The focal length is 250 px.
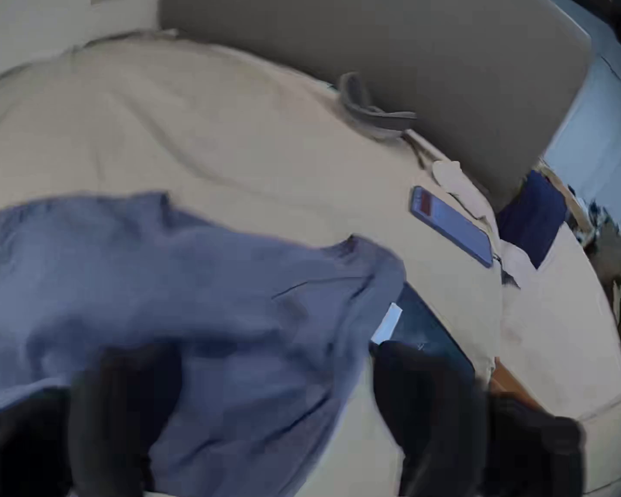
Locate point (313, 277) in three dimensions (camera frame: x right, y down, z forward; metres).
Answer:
(0.003, 0.024, 0.197)

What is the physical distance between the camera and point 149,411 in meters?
0.061

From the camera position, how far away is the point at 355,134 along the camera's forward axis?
0.408 metres

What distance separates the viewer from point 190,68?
0.416 meters

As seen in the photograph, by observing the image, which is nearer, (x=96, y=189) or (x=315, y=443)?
(x=315, y=443)

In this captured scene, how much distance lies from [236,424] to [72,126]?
430 millimetres

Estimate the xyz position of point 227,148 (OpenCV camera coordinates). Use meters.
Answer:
(-0.102, -0.125, 0.278)

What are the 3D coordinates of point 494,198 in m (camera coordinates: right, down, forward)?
(0.429, -0.106, 0.463)

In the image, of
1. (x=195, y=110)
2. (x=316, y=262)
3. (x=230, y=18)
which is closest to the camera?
(x=316, y=262)

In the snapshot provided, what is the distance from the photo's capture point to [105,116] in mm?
247

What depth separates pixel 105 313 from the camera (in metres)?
0.125

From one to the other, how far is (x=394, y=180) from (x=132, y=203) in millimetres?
343

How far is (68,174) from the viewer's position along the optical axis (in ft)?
0.571

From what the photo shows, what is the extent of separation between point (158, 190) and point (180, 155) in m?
0.068

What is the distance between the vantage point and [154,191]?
0.658 ft

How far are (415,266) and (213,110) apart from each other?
36.1 cm

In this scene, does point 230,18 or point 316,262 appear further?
point 230,18

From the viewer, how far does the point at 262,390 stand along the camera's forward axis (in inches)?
5.70

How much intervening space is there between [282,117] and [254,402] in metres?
0.390

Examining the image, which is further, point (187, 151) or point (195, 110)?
point (195, 110)

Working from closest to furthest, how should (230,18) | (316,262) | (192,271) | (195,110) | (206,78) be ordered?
1. (192,271)
2. (316,262)
3. (195,110)
4. (206,78)
5. (230,18)

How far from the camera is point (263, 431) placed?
5.10 inches

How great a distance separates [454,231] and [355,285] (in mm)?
211
